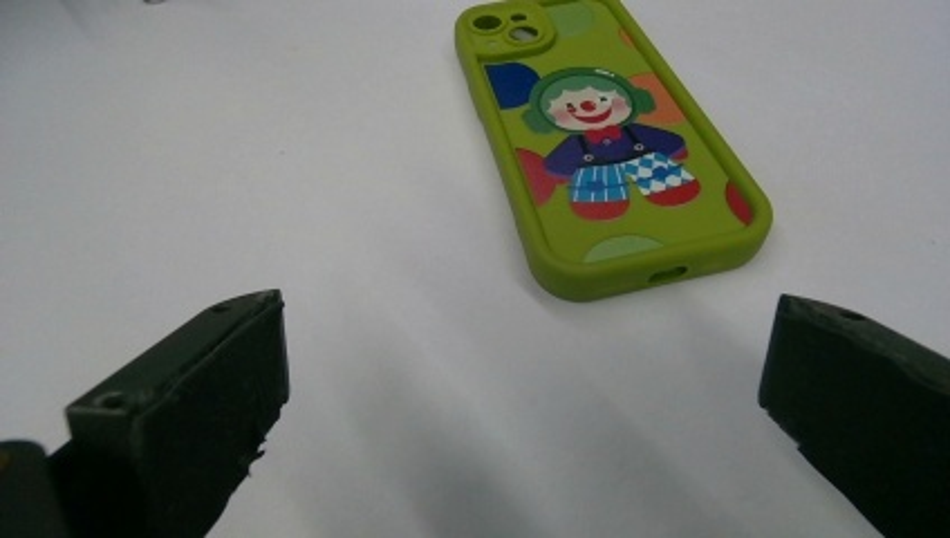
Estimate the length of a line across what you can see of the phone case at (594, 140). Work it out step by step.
Actual size: about 7.5 cm
Opposite edges: (500, 173), (697, 105)
Size in pixels = sqrt((697 - 500)^2 + (173 - 105)^2) = 208 px
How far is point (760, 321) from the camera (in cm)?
13.7
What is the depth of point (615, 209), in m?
0.151
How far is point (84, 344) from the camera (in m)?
0.153
